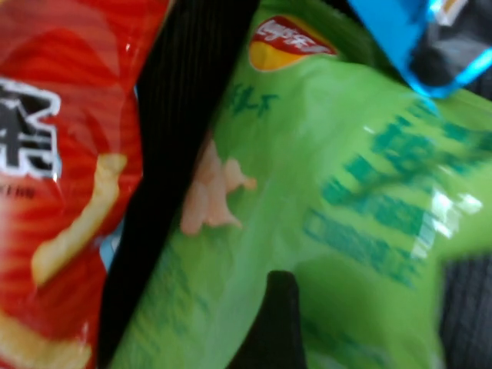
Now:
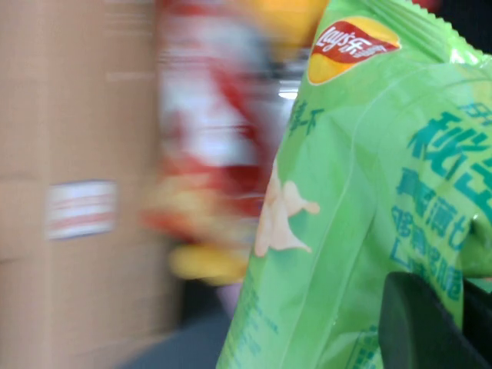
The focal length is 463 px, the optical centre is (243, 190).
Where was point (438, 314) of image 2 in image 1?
on the gripper
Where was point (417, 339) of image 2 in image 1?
on the gripper
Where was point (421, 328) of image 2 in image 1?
on the gripper
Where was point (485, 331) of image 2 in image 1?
on the gripper
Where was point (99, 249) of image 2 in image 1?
out of view
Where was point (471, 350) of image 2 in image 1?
on the gripper
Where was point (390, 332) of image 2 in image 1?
on the gripper
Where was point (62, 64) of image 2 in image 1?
out of view
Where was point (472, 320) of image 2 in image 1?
on the gripper
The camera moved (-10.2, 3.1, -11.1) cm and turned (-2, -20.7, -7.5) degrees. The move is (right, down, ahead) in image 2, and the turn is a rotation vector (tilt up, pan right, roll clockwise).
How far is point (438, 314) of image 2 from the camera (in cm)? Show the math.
In image 1: it moves with the camera, so can't triangulate
Depth: about 9.0 cm
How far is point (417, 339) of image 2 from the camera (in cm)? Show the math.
In image 1: it moves with the camera, so can't triangulate
Depth: about 8.2 cm
